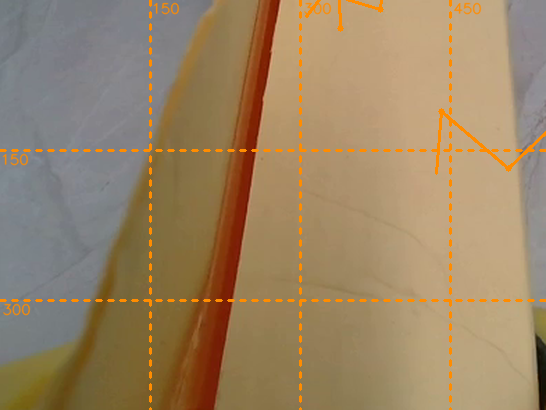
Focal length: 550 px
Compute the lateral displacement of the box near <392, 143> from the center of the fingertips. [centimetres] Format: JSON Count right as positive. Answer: {"right_cm": 0.5}
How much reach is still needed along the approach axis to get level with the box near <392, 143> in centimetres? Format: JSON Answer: {"answer_cm": 0.6}
